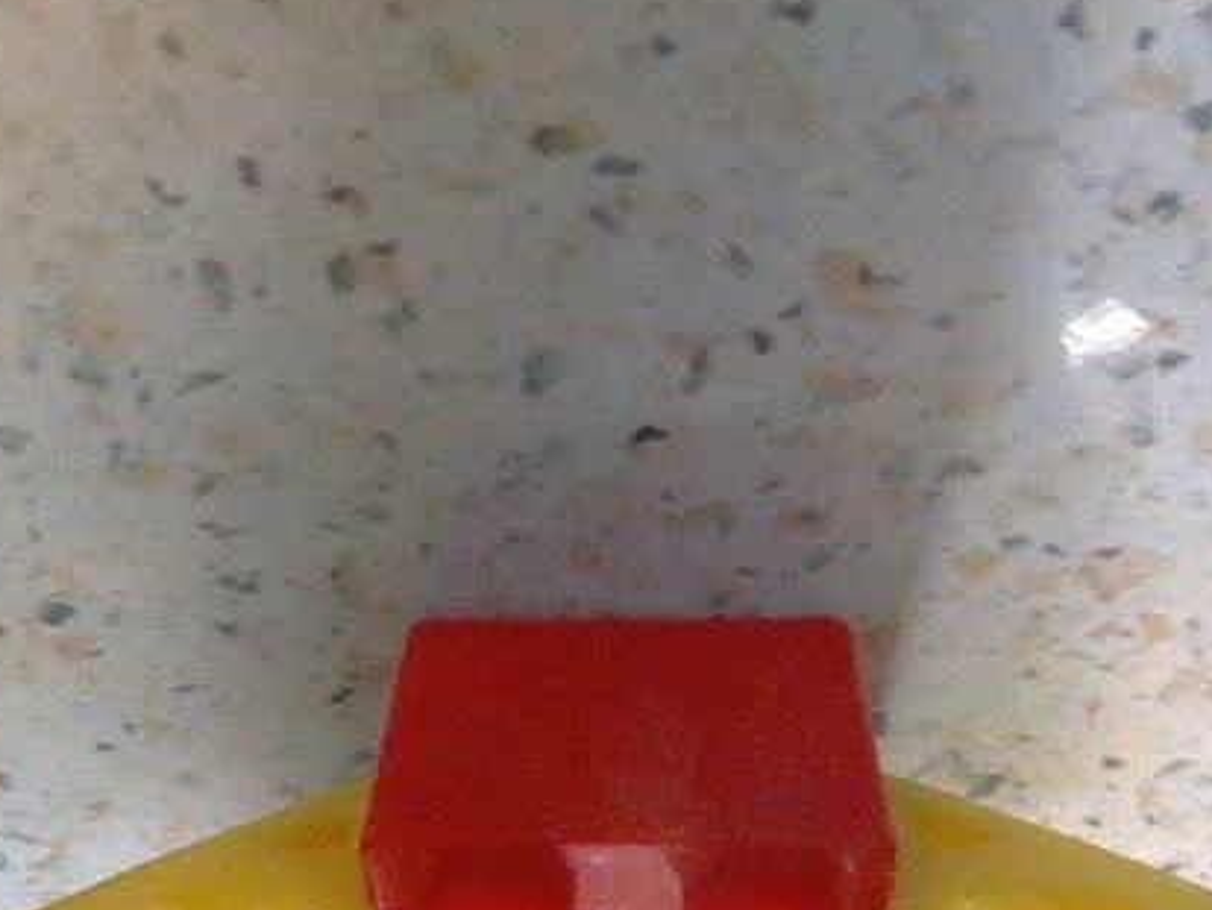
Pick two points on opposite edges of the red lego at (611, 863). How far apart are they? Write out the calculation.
Physical size ≈ 3.0 cm
Edges: (365, 863), (890, 863)
Apparent size = 890 − 365 = 525 px
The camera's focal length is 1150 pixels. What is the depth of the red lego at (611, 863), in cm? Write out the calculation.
Depth = focal length × physical size ÷ apparent size = 1150 × 3.0 ÷ 525 = 6.6 cm
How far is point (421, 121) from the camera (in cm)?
6.4
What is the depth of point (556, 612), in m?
0.083
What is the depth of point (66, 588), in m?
0.083
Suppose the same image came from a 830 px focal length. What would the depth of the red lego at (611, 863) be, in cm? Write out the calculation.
Depth = focal length × physical size ÷ apparent size = 830 × 3.0 ÷ 525 = 4.7 cm
